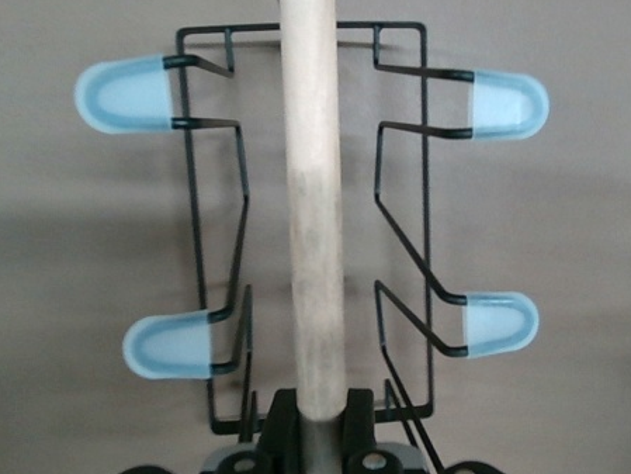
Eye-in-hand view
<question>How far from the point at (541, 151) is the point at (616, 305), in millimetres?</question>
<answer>128 mm</answer>
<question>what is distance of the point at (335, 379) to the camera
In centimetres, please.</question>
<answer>14.5 cm</answer>
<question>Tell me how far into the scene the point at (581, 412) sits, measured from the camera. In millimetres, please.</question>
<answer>388 mm</answer>
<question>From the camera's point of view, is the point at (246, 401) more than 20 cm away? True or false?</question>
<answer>true</answer>
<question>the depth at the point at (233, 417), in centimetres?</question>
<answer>35.6 cm</answer>
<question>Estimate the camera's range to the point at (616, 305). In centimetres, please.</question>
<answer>37.9 cm</answer>
